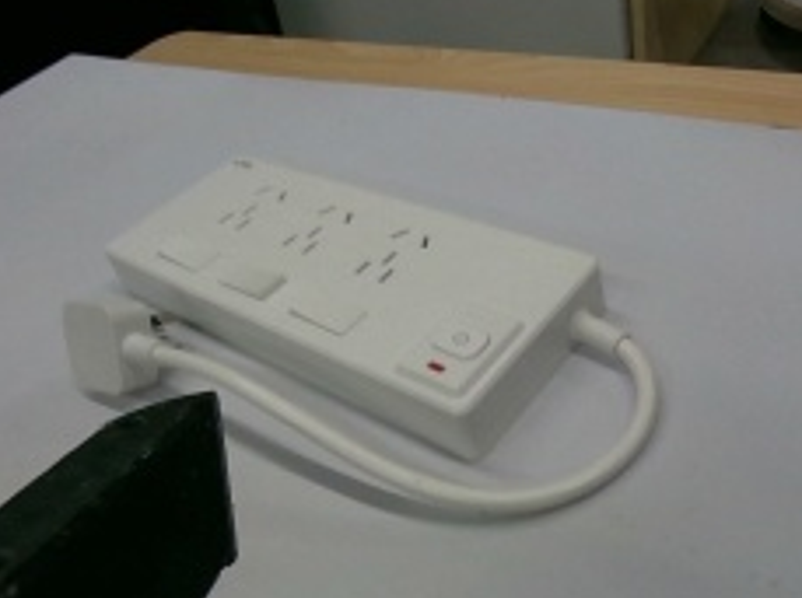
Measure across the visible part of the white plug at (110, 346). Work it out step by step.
Actual size ≈ 3.7 cm
Edge pixels: (110, 299), (110, 393)
Size in the image = 393 - 299 = 94 px
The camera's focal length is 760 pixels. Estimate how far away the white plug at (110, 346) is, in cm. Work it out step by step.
Depth = focal length * actual size / size in the image = 760 * 3.7 / 94 = 29.9 cm
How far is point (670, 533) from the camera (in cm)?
22.4
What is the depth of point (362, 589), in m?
0.227
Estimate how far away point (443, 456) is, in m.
0.258
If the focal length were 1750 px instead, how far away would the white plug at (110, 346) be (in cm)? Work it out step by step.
Depth = focal length * actual size / size in the image = 1750 * 3.7 / 94 = 68.9 cm
